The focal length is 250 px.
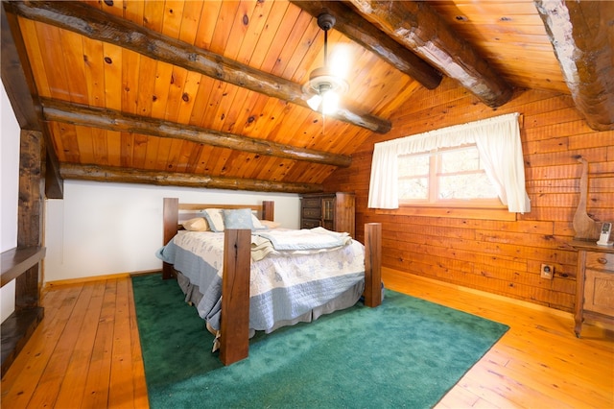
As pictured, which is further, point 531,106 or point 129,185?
point 129,185

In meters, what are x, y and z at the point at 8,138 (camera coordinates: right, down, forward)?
(-2.04, -0.45, 1.72)

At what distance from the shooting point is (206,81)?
2.52m

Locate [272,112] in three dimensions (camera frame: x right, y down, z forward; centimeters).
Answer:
(-42, -114, 314)

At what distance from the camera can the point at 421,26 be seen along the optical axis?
68.7 inches

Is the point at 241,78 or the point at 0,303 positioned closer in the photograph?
the point at 0,303

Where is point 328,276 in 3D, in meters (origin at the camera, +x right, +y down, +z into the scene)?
(0.19, 0.64, 2.25)

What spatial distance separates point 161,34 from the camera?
2.09m

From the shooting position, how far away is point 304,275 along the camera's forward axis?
2100 mm

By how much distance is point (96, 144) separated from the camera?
284cm

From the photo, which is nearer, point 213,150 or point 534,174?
point 534,174

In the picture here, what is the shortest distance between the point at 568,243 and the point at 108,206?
495 cm

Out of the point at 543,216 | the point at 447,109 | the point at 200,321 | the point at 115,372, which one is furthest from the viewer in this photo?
the point at 447,109

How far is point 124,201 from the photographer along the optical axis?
3352 mm

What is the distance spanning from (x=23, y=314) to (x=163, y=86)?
2197 mm

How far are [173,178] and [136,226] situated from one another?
801mm

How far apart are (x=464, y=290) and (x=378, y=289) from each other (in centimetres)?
138

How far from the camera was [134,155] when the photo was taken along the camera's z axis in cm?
311

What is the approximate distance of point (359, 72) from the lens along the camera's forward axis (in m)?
2.92

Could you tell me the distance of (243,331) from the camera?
64.7 inches

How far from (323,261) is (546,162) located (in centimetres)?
247

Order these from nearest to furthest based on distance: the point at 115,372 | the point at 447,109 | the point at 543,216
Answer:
the point at 115,372 → the point at 543,216 → the point at 447,109

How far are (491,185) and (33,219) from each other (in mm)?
4411
